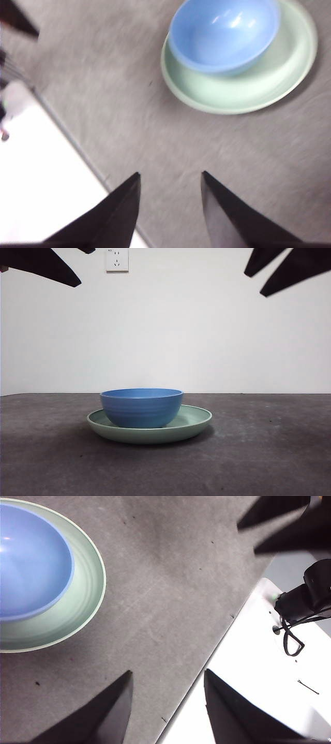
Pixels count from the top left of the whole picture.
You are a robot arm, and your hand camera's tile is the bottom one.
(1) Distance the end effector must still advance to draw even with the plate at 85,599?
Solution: Roughly 19.3 cm.
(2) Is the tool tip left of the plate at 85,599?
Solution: No.
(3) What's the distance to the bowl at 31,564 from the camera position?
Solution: Roughly 29.3 cm.
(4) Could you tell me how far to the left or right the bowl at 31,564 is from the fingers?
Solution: Left: 17.2 cm.
